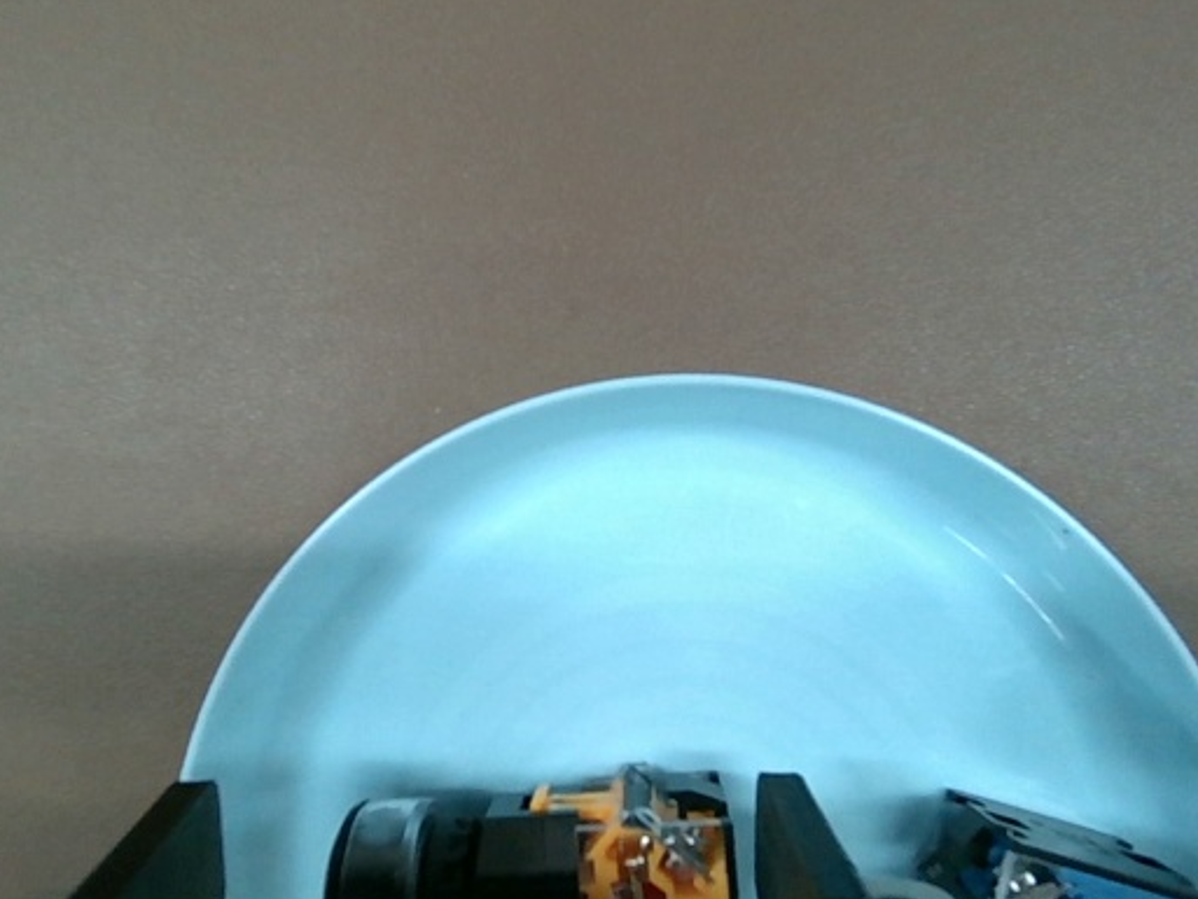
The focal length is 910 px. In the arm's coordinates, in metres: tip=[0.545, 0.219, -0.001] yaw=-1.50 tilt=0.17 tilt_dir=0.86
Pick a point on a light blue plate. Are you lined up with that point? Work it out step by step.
Light blue plate: pixel (743, 577)
Where the gripper would land: (495, 796)
Error right in the picture ≈ 0.046 m
Error up in the picture ≈ 0.039 m
Picture right, in the arm's axes = (cos(yaw), sin(yaw)) = (cos(-1.50), sin(-1.50)) = (0.071, -0.997)
Picture up, in the arm's axes = (-sin(yaw), cos(yaw)) = (0.997, 0.071)
Move = error right × picture right + error up × picture up = 0.046 × (0.071, -0.997) + 0.039 × (0.997, 0.071) = (0.042, -0.043) m
Goal = tip + move = (0.545, 0.219) + (0.042, -0.043) = (0.587, 0.176) m
Length of the move = √(0.042² + (-0.043)²) = 0.060 m
Lined up (within 0.02 m)? 0.060 ≥ 0.02, so no
